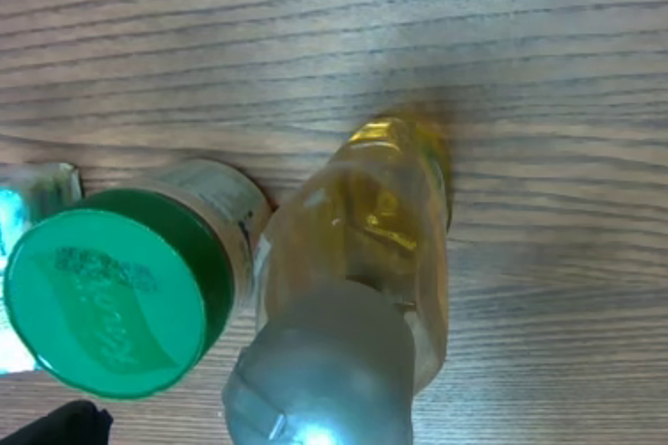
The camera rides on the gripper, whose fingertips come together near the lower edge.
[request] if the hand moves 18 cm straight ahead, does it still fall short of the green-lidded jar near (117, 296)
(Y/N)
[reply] N.
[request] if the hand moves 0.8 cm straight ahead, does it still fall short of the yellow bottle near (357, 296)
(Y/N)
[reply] Y.
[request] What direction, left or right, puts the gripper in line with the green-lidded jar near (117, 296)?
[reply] left
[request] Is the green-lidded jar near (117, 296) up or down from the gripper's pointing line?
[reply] Down.
